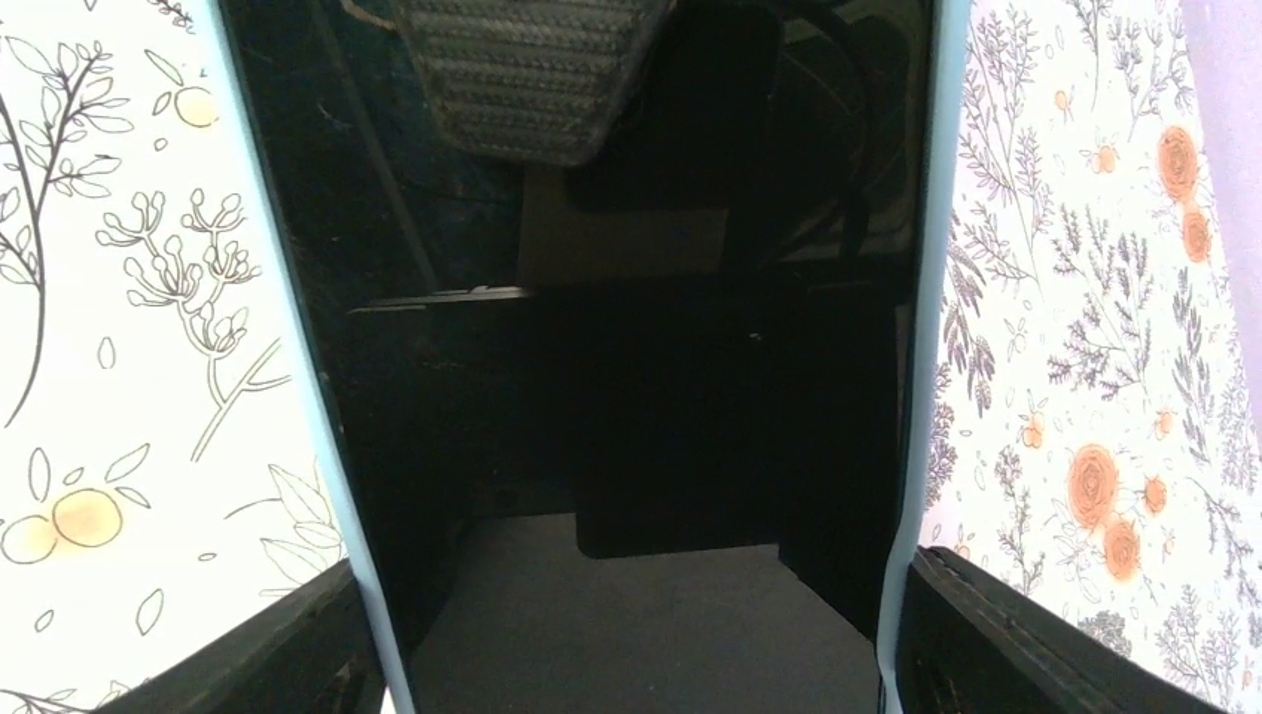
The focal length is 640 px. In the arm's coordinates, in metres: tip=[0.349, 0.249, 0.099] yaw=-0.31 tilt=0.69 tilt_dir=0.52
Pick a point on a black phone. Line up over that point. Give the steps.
Black phone: at (625, 372)
Where the gripper would land: (633, 582)
Offset right in the image ≈ -0.005 m
Offset up in the image ≈ 0.032 m
Image right, in the arm's axes = (cos(yaw), sin(yaw)) = (cos(-0.31), sin(-0.31)) = (0.952, -0.305)
Image up, in the arm's axes = (-sin(yaw), cos(yaw)) = (0.305, 0.952)
Move = offset right × image right + offset up × image up = -0.005 × (0.952, -0.305) + 0.032 × (0.305, 0.952) = (0.005, 0.032) m
Target = tip + move = (0.349, 0.249) + (0.005, 0.032) = (0.354, 0.281) m
Length of the move = √(0.005² + 0.032²) = 0.032 m
Lined up already (within 0.02 m)? 0.032 ≥ 0.02, so no
